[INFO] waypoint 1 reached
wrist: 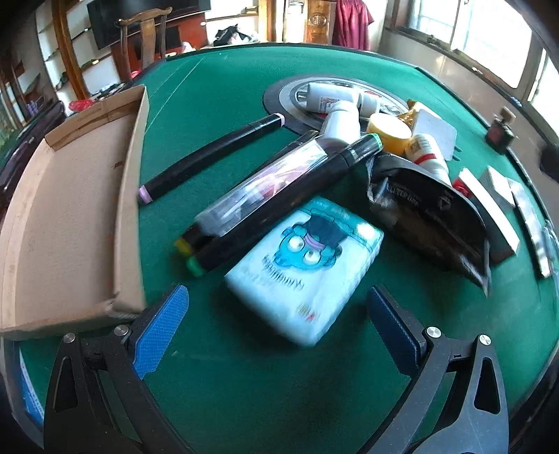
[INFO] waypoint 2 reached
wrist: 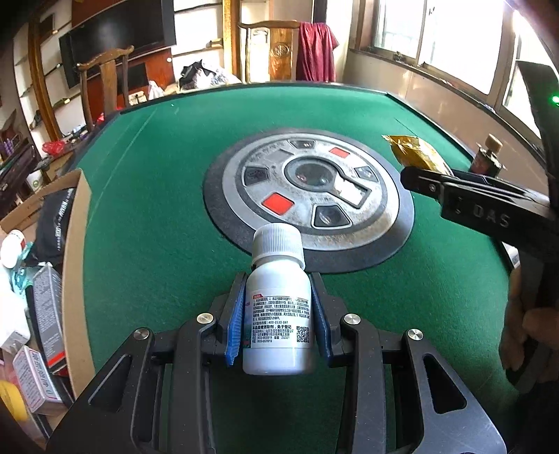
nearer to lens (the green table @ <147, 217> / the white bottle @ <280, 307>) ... white bottle
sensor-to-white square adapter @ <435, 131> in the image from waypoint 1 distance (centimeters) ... 15.4
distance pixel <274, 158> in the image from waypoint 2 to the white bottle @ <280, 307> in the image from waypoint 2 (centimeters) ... 19.3
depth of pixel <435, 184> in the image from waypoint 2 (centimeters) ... 11.4
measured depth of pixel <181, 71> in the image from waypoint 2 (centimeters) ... 150.0
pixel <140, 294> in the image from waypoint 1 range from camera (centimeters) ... 10.3
